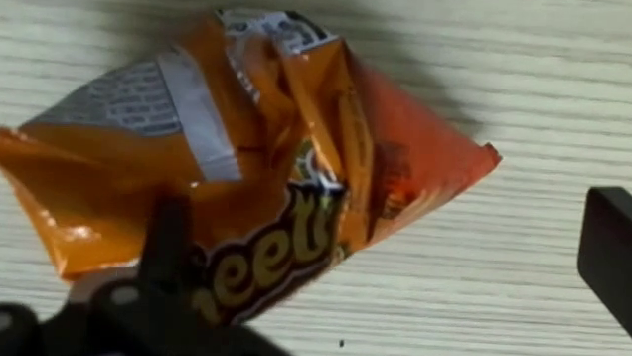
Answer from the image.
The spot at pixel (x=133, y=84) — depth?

15.1 centimeters

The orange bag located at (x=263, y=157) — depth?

15.0 centimeters

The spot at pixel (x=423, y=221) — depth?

23.1 centimeters

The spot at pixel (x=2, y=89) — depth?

19.1 centimeters

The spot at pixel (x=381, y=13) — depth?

19.5 centimeters

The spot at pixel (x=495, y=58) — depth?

20.7 centimeters

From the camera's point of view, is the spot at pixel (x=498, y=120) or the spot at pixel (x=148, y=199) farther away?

the spot at pixel (x=498, y=120)

